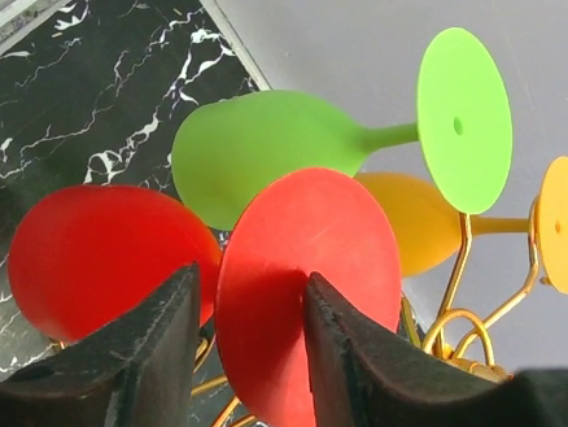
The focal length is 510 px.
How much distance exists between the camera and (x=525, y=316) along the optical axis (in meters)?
0.683

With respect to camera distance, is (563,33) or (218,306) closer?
(218,306)

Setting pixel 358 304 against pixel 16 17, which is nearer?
pixel 358 304

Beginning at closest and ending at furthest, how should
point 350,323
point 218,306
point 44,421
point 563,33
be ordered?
point 44,421 → point 350,323 → point 218,306 → point 563,33

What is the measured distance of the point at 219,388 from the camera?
0.494 meters

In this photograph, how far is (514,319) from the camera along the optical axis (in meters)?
0.701

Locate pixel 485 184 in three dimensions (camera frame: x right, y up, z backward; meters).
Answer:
(0.084, 0.012, -0.216)

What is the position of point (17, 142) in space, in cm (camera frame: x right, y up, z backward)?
(-20.1, 5.4, -37.0)

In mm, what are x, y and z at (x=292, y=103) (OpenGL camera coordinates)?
(4, 57, -263)

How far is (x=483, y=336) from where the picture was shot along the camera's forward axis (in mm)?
247

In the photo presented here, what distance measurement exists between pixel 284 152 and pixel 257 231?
0.128 m

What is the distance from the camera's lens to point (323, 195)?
0.145 meters

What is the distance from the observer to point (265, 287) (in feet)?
0.429

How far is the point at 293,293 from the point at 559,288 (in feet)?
0.658

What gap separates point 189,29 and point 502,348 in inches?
24.58

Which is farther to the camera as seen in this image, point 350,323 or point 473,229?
point 473,229

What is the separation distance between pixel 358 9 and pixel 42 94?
0.282 m

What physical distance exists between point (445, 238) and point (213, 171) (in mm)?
156

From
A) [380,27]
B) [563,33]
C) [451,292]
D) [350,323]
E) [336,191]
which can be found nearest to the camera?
[350,323]

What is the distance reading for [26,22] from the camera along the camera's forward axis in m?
0.394

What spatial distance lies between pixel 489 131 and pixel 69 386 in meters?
0.206

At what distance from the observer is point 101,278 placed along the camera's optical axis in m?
0.192

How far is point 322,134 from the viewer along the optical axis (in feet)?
0.821
